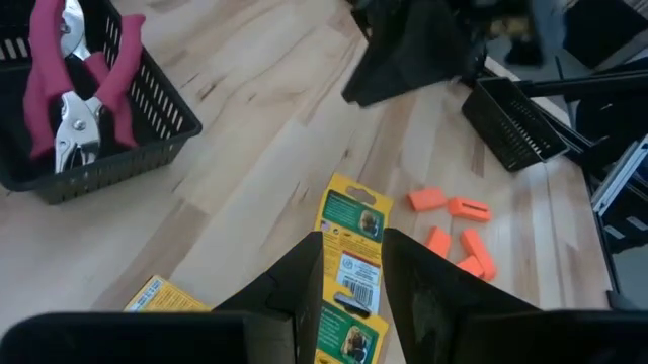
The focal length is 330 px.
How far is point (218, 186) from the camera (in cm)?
27.9
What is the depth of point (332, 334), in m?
0.25
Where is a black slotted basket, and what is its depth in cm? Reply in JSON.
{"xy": [513, 129], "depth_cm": 46.8}
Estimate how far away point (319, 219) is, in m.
0.29
